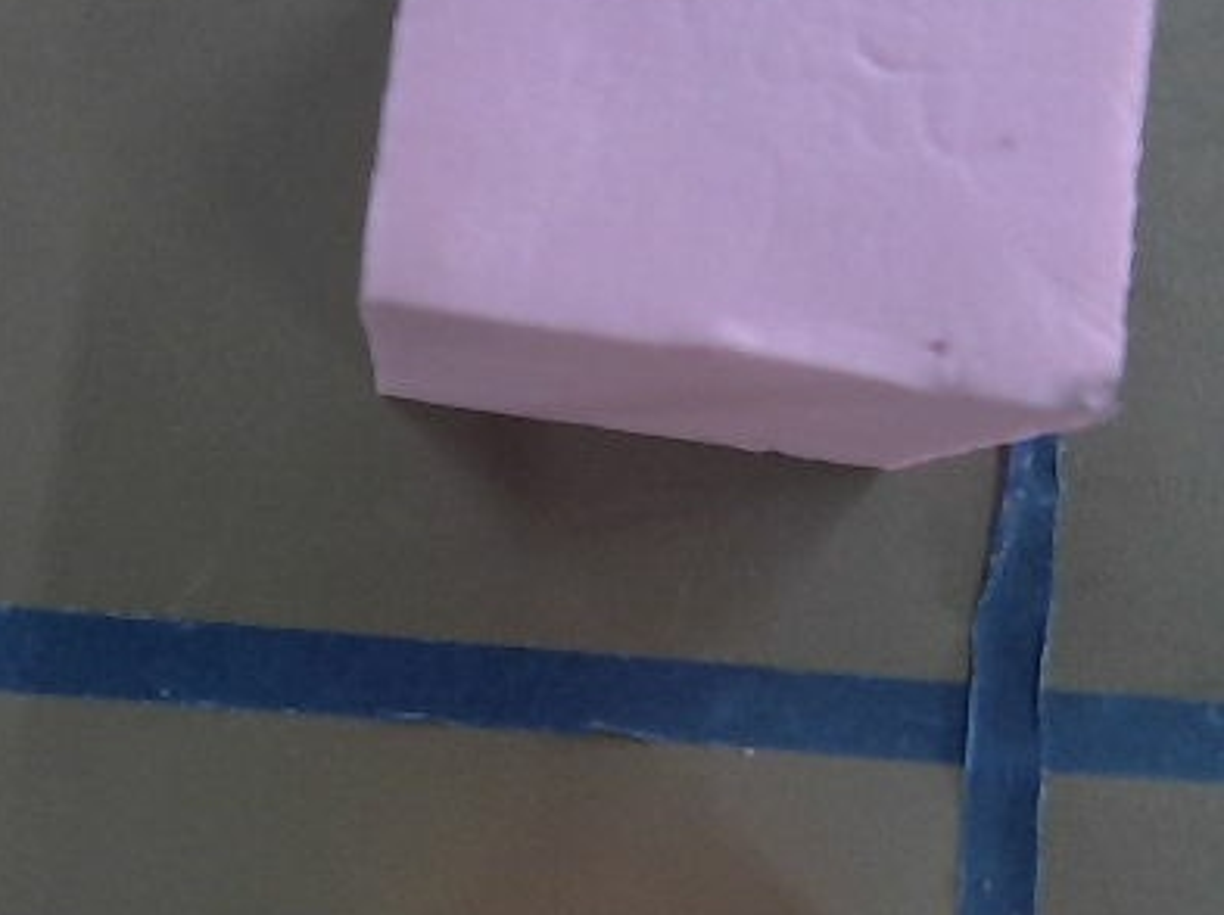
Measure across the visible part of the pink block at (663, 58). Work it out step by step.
Real size: about 6.1 cm
Opposite edges: (397, 35), (1141, 100)
Size in pixels = sqrt((1141 - 397)^2 + (100 - 35)^2) = 747 px
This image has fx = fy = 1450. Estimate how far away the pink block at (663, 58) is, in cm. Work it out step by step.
Distance from the camera = focal length * real size / size in pixels = 1450 * 6.1 / 747 = 11.8 cm
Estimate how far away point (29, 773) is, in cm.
16.3
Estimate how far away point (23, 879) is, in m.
0.161
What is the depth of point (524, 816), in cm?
16.7
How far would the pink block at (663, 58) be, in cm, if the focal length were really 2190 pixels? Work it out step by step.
Distance from the camera = focal length * real size / size in pixels = 2190 * 6.1 / 747 = 17.9 cm
